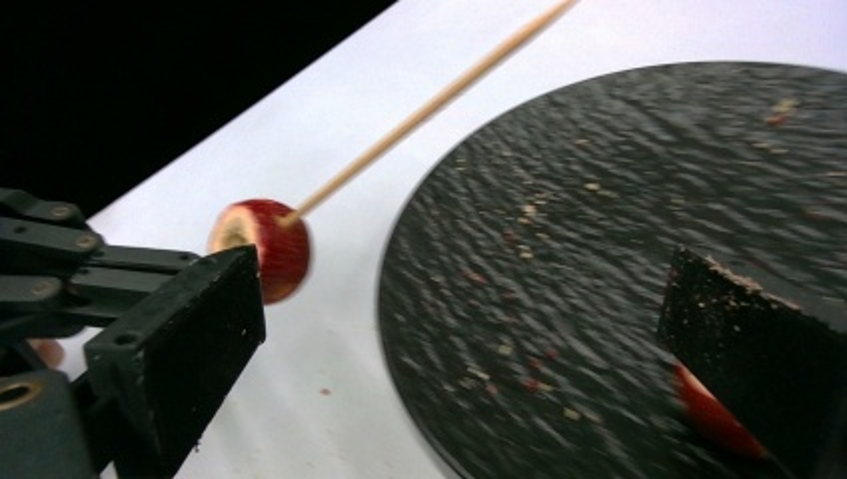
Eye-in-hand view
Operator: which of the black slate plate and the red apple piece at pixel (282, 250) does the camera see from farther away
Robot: the black slate plate
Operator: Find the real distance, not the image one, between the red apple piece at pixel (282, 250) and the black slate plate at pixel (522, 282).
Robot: 96 mm
